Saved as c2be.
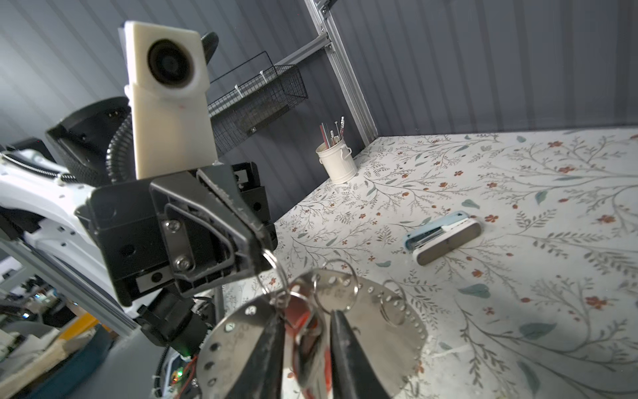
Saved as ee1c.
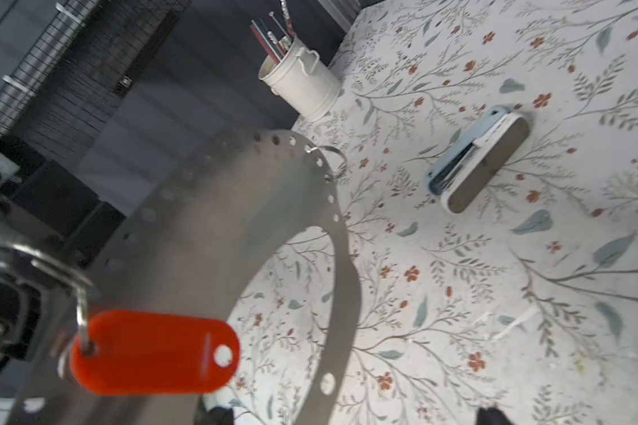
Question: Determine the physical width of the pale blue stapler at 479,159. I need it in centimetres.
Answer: 4.7 centimetres

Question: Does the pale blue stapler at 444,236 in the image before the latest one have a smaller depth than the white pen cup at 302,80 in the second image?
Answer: Yep

